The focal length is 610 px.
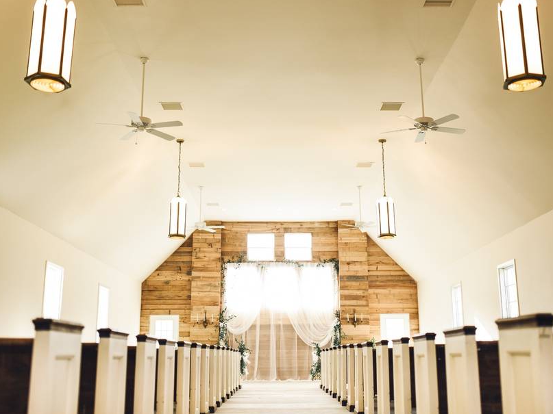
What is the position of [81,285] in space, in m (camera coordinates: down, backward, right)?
(1.44, -11.15, -3.59)

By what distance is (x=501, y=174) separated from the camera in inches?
328

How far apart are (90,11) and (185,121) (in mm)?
3074

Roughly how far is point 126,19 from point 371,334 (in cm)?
1130

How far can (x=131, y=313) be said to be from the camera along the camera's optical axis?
48.7 ft

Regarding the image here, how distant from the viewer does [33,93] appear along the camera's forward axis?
6293 mm

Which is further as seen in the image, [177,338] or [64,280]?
[177,338]

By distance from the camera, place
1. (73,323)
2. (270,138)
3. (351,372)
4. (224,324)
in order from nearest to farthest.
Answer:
1. (73,323)
2. (351,372)
3. (270,138)
4. (224,324)

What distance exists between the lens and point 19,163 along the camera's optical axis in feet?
23.8

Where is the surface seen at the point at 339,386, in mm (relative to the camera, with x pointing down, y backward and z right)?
(2769, -9367, 972)

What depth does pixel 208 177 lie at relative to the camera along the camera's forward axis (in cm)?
1198

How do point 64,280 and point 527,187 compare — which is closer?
point 527,187

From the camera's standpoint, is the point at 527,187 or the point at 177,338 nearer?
the point at 527,187

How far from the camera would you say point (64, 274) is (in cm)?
1025

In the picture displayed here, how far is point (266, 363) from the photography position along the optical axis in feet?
51.1

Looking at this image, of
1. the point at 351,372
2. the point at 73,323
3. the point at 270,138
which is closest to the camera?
the point at 73,323

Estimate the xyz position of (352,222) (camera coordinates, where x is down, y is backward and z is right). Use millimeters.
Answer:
(415, -15973, 2003)

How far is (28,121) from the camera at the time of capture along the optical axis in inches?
262

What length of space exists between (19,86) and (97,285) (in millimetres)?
6707

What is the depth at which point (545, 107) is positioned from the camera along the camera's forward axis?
21.0 ft

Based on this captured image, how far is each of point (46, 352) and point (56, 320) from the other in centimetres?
16

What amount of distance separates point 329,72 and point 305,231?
9.21m

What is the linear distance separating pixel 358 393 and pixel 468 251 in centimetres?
552
